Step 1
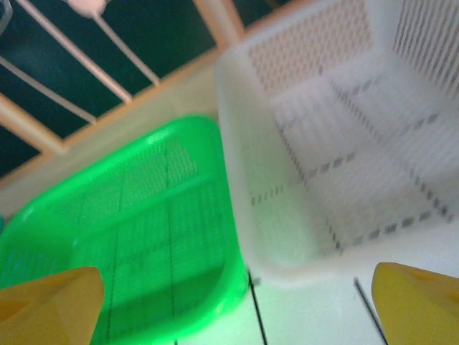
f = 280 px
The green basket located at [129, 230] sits 434 mm from the camera.
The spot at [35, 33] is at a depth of 362 mm.
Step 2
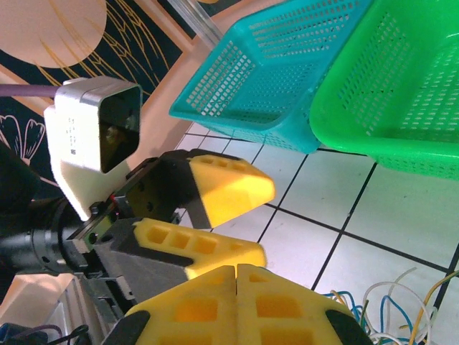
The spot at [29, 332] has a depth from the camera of 585 mm.
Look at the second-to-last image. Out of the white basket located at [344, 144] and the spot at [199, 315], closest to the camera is the spot at [199, 315].
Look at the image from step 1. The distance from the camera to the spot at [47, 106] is 433 mm.
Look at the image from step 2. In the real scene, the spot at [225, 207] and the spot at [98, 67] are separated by 615 mm, point to point.
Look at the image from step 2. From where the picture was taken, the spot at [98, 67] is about 664 mm away.
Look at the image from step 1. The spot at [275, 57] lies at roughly 393 mm from the camera.
